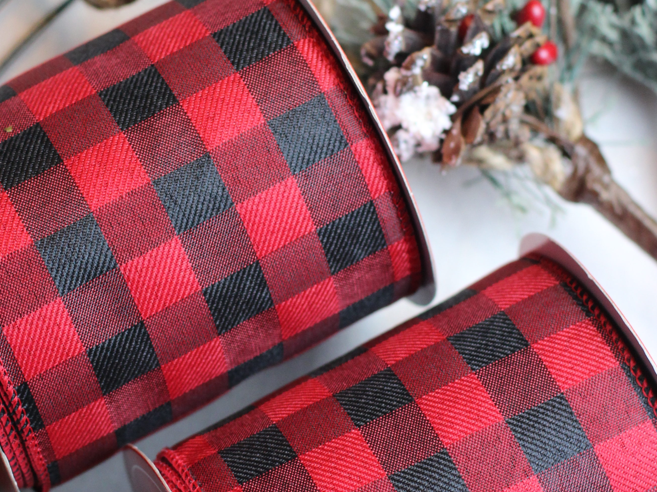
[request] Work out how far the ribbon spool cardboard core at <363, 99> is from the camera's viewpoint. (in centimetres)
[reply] The estimated depth of the ribbon spool cardboard core at <363, 99> from the camera is 38.8 centimetres.
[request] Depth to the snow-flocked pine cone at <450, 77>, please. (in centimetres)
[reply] Seen from the camera, the snow-flocked pine cone at <450, 77> lies at a depth of 40.4 centimetres.
